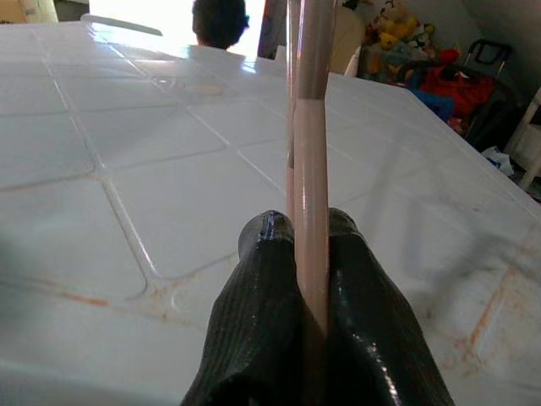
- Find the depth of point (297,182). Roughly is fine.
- approx. 7 centimetres
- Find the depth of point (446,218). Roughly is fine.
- approx. 26 centimetres
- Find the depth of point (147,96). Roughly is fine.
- approx. 36 centimetres
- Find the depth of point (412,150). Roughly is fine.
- approx. 39 centimetres
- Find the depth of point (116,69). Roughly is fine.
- approx. 43 centimetres
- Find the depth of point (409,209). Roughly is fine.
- approx. 26 centimetres
